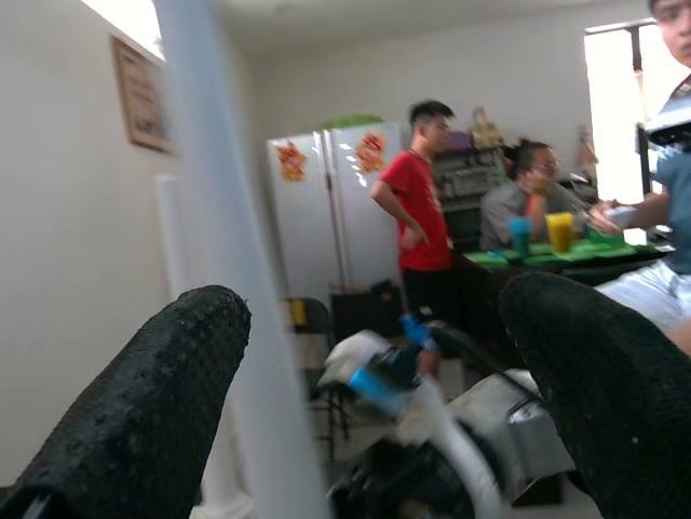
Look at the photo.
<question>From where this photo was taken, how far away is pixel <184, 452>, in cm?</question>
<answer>around 6.6 cm</answer>
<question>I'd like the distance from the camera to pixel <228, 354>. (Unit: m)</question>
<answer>around 0.085 m</answer>
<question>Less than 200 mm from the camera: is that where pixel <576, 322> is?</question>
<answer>yes</answer>
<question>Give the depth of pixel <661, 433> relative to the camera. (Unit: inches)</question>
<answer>around 2.4 in</answer>
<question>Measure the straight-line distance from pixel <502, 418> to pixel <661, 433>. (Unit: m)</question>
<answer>around 0.198 m</answer>
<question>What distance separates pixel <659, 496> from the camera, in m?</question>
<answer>around 0.060 m</answer>
